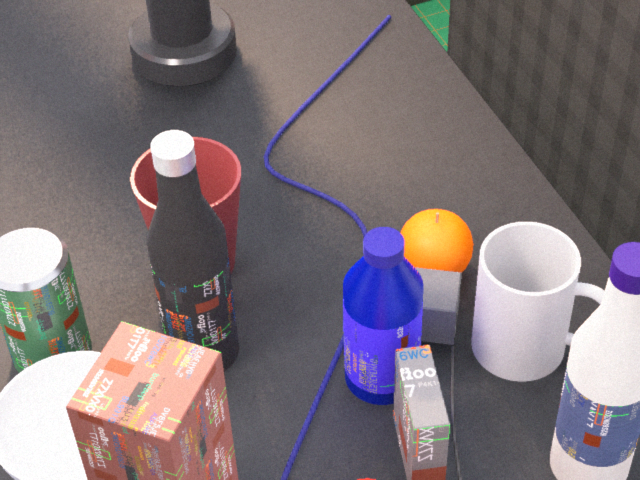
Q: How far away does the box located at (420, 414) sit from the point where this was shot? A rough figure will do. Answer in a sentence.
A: The image puts the box located at (420, 414) at a depth of 35 inches.
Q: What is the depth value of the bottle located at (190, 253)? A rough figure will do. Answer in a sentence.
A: From the look of it, the bottle located at (190, 253) is 36 inches from the camera.
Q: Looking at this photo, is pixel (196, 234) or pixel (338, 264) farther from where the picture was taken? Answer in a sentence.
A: Seen from the camera, of pixel (196, 234) and pixel (338, 264) the further one is pixel (338, 264).
